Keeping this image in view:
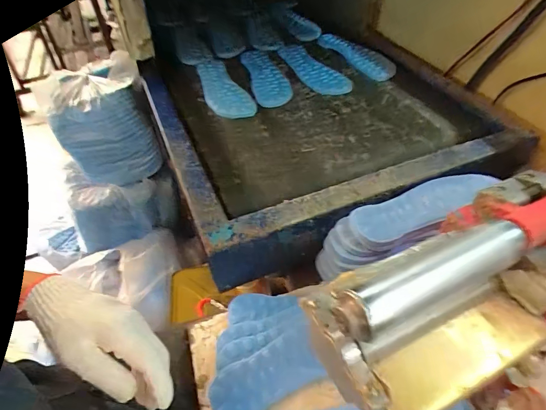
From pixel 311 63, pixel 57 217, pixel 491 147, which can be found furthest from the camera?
pixel 57 217

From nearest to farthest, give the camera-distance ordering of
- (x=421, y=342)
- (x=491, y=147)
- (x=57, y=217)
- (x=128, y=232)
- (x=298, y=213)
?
(x=421, y=342) → (x=298, y=213) → (x=491, y=147) → (x=128, y=232) → (x=57, y=217)

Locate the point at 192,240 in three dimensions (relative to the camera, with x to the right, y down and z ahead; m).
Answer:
(-0.242, 0.107, 1.094)

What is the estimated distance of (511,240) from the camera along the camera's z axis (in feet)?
0.98

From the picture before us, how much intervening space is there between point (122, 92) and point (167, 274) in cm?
46.3

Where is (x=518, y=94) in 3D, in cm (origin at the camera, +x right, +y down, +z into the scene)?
(44.5, -20.0, 66.3)

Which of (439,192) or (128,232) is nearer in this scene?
(439,192)

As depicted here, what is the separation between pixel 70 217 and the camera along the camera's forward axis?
3.905 ft

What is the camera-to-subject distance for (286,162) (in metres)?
0.61

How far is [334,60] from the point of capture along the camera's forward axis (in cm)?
85.8

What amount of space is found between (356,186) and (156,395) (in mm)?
378

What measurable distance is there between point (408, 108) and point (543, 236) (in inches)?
17.55

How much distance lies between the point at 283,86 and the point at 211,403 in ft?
1.90

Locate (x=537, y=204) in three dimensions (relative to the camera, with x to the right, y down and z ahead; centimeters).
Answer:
(24.2, -0.1, 33.4)

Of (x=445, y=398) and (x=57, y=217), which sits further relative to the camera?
(x=57, y=217)

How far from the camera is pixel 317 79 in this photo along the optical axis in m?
0.80

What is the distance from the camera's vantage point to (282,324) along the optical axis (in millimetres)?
483

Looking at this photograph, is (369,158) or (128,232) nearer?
(369,158)

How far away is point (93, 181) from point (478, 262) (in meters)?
0.98

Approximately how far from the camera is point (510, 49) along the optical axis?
65.6cm

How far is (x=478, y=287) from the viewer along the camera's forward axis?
0.33 m

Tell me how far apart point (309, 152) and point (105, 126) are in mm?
587

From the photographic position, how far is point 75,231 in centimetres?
114.6
